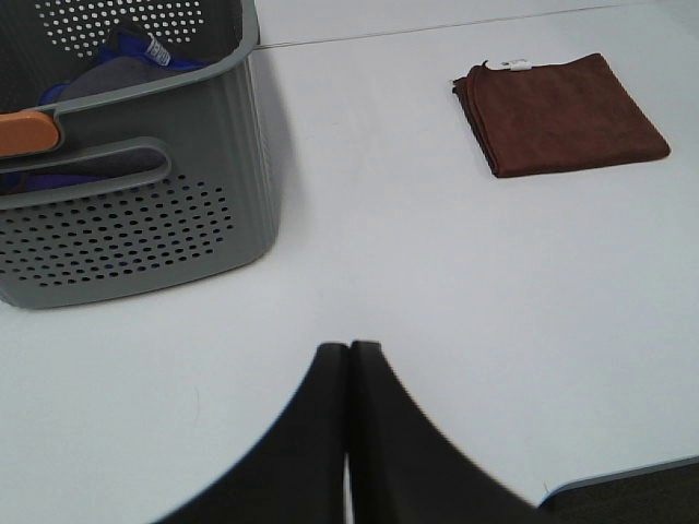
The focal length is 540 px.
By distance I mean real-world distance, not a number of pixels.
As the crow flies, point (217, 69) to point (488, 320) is 25.8 cm.
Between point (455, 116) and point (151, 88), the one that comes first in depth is point (151, 88).
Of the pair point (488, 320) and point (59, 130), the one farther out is point (488, 320).
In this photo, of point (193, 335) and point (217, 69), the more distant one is point (193, 335).
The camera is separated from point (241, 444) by 35.3 cm.
